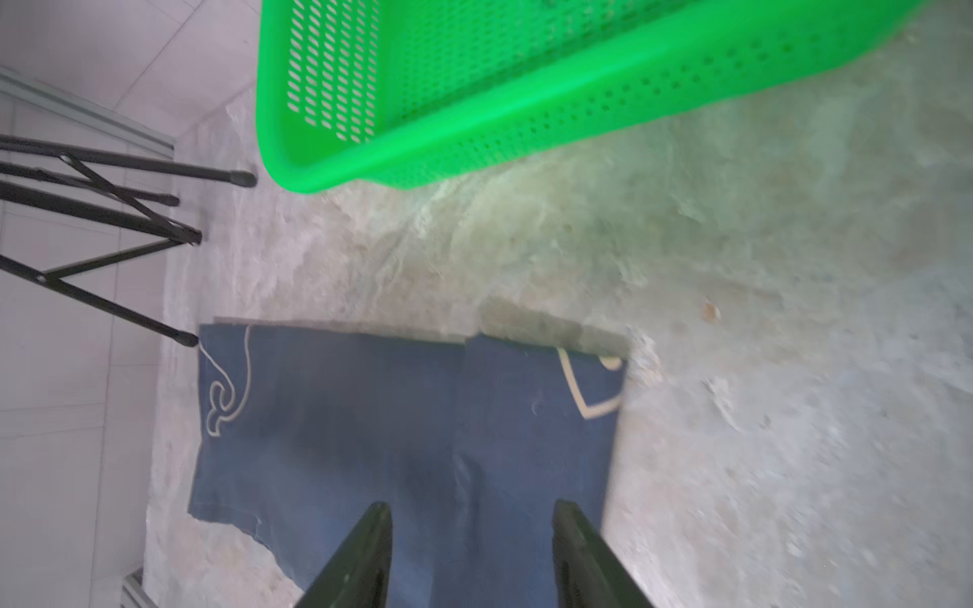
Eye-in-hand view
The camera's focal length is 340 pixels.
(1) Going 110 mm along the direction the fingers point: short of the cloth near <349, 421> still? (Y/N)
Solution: Y.
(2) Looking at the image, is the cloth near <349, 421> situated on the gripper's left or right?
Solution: That's left.
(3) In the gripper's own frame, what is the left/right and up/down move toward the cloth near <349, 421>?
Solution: Move the gripper 121 mm left and 141 mm down.
